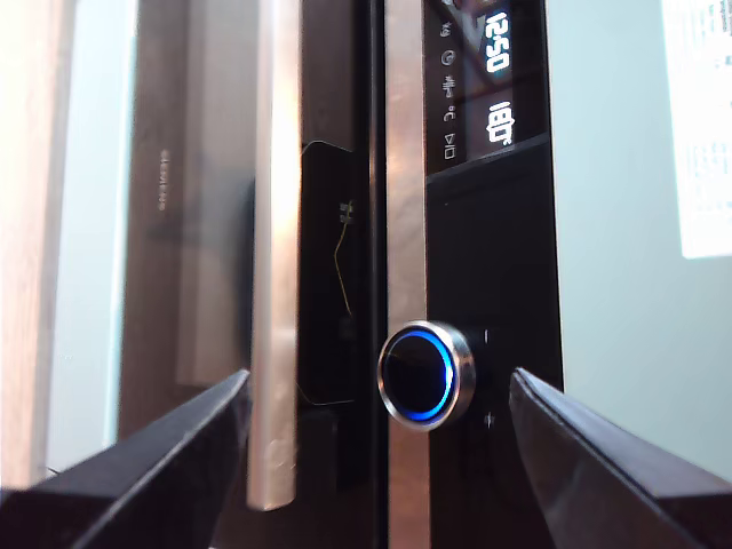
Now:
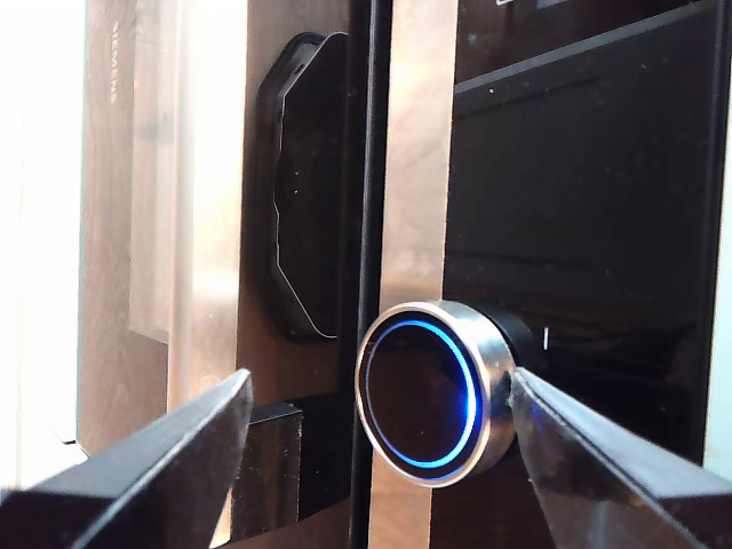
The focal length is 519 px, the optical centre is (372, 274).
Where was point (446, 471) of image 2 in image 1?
[435, 418]
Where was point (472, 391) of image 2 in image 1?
[450, 369]
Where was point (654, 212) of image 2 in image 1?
[533, 260]
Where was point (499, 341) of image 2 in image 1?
[463, 338]
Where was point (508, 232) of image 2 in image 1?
[462, 278]
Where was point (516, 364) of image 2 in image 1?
[473, 351]
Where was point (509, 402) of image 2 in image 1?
[471, 369]
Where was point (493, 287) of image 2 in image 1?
[457, 310]
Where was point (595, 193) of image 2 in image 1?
[504, 253]
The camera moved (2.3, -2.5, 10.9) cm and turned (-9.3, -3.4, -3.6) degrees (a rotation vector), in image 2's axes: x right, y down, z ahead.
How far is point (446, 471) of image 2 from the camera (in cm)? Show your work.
Match in image 1: (435, 418)
Lens distortion: small
Corrected for the turn = (435, 418) rotated by (9.3, 3.4, 3.6) degrees = (458, 336)
Shift in y = 336 - 471 = -135 px
Pixels from centre = 336 - 274 = 62 px
Depth = (focal length * move down - pixels from centre * move ahead) / shift = (519 * (-2.5) - 62 * 10.9) / (-135) = (-1297.5 - 675.8) / (-135) = -1973.3 / (-135) = 14.6 cm
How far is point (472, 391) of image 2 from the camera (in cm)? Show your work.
Match in image 1: (450, 369)
Lens distortion: small
Corrected for the turn = (450, 369) rotated by (9.3, 3.4, 3.6) degrees = (477, 290)
Shift in y = 290 - 391 = -101 px
Pixels from centre = 290 - 274 = 16 px
Depth = (focal length * move down - pixels from centre * move ahead) / shift = (519 * (-2.5) - 16 * 10.9) / (-101) = (-1297.5 - 174.4) / (-101) = -1471.9 / (-101) = 14.6 cm
